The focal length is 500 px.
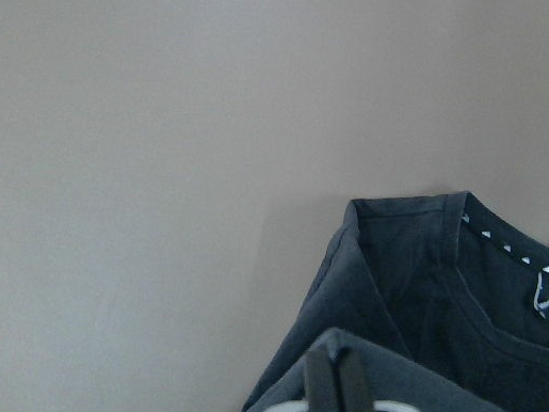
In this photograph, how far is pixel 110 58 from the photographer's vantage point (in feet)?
1.11

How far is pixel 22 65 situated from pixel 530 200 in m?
0.35

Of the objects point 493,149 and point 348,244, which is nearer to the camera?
point 348,244

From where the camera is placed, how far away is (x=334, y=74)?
1.135 feet

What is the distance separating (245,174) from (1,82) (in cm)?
17.2

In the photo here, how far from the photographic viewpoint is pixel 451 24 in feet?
1.17

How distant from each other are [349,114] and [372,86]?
0.03m

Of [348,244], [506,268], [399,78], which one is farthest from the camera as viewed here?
[399,78]

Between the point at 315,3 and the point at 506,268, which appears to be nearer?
the point at 506,268

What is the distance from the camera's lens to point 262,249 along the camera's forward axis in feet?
1.05

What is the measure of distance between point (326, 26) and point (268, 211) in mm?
142

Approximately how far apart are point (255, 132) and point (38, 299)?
0.17m

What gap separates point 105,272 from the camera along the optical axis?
312mm

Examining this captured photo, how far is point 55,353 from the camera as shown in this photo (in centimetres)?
30.2

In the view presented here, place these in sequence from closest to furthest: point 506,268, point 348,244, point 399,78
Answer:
1. point 348,244
2. point 506,268
3. point 399,78

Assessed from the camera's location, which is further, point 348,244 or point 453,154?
point 453,154

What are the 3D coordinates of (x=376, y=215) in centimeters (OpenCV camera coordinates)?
(6.5, 0.6, 31.1)

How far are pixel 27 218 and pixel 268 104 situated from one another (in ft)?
0.56

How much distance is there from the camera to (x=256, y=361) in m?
0.31

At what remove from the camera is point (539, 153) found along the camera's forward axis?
34.3cm

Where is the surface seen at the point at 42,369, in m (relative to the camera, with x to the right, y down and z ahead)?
(-0.137, 0.097, 0.300)

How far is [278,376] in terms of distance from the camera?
0.757ft

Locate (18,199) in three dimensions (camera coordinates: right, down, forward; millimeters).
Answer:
(-161, -4, 319)
